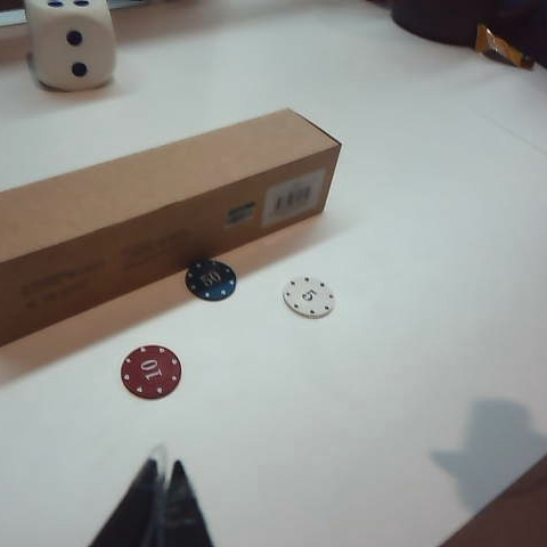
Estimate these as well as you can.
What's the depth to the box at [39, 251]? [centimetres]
Roughly 30.7 cm.
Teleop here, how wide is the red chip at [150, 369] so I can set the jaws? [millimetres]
About 38 mm, judging by the image.
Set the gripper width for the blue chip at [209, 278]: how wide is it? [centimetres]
Best guess: 3.7 cm.
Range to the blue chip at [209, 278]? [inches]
15.4 in or so.
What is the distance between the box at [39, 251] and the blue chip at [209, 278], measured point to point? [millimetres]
I'd say 131 mm.
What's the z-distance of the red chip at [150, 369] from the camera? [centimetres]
Approximately 33.2 cm.
